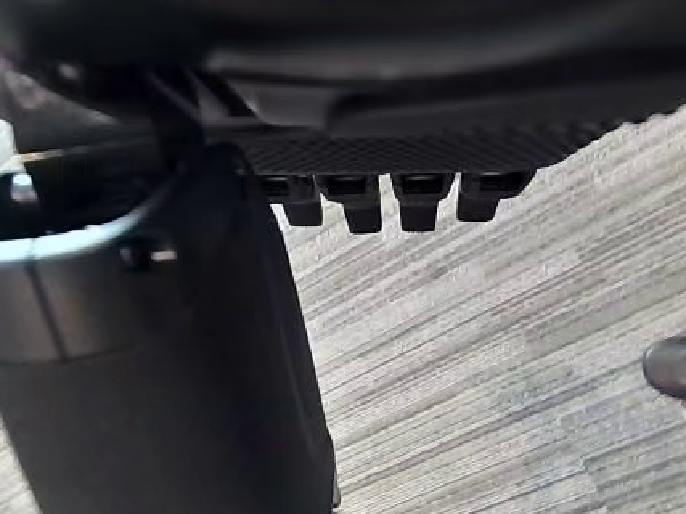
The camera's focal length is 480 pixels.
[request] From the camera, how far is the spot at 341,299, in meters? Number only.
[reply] 0.667
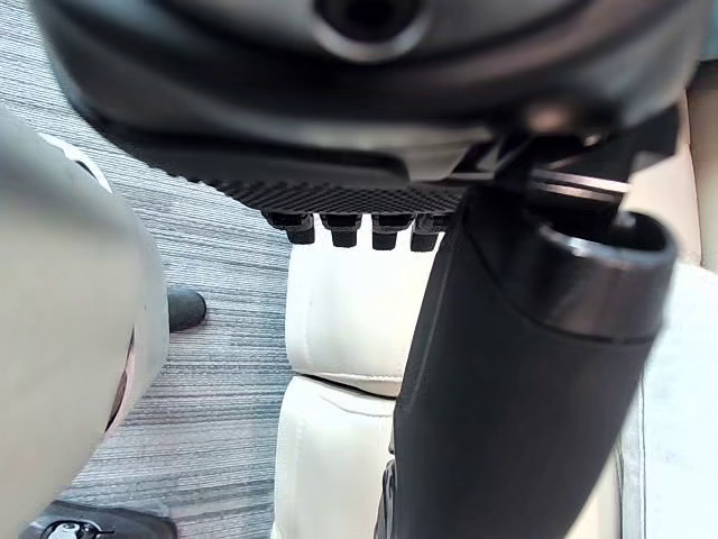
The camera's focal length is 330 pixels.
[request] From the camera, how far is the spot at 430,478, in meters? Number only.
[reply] 0.066
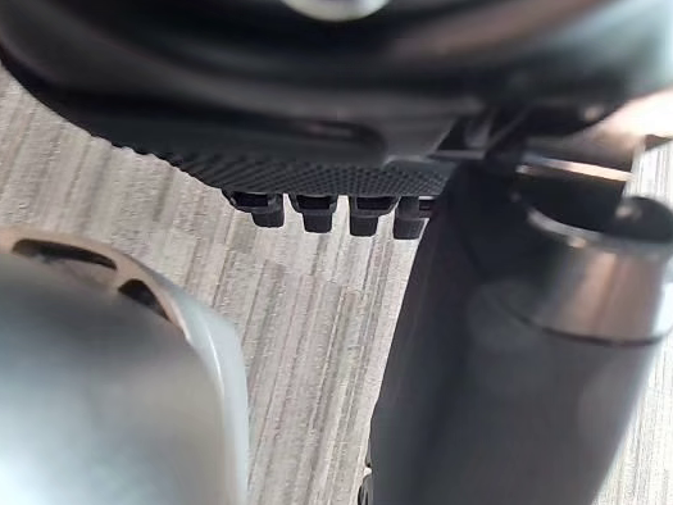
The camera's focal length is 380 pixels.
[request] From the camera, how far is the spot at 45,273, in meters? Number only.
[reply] 0.152
